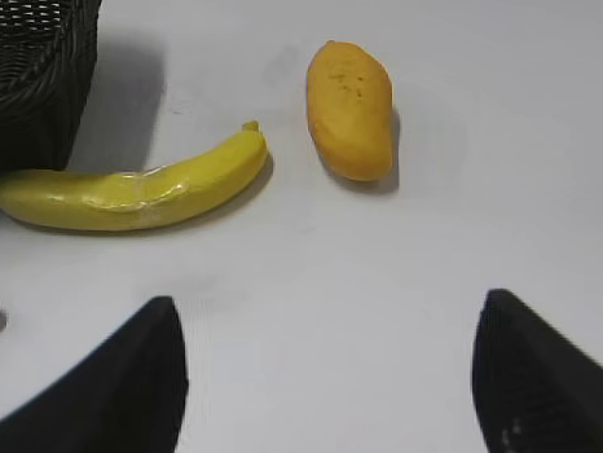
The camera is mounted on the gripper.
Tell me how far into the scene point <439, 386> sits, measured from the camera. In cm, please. approximately 35.0 cm
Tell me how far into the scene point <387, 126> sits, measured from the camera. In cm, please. approximately 42.4 cm
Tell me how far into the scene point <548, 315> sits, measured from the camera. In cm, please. approximately 37.5 cm
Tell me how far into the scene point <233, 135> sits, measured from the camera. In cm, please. approximately 43.7 cm
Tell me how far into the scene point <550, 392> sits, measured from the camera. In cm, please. approximately 8.4 cm
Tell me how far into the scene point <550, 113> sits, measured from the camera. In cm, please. approximately 47.7 cm
